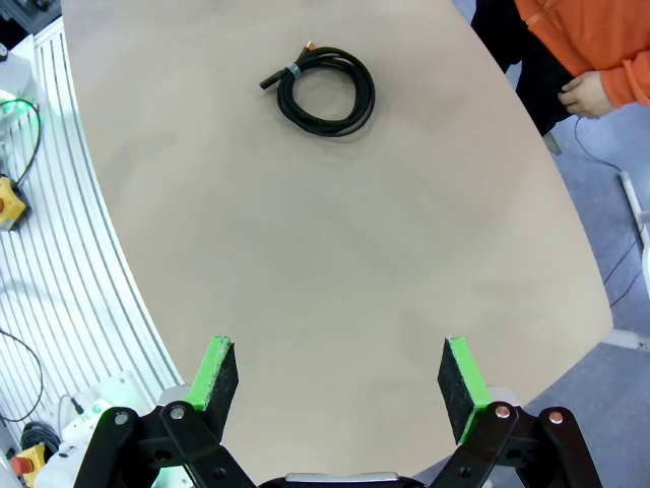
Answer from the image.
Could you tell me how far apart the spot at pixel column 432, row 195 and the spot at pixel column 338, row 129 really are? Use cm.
14.4 cm

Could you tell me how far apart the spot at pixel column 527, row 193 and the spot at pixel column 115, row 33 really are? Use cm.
67.4 cm

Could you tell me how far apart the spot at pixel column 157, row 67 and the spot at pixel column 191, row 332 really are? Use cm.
37.2 cm

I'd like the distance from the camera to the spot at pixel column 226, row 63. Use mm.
455 mm

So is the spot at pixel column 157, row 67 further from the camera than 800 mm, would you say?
no

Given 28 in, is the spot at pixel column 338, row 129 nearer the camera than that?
yes

